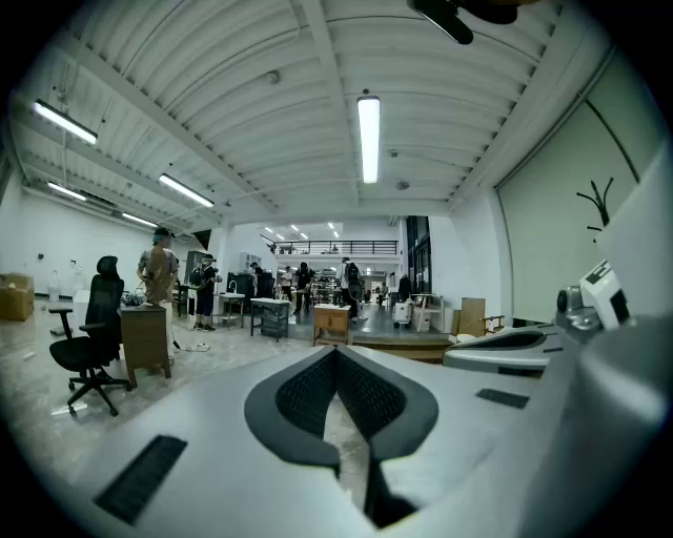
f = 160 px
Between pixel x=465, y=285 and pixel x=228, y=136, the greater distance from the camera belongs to pixel x=465, y=285.
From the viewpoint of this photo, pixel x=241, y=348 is 221cm away.
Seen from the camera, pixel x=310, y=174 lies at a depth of 234cm.
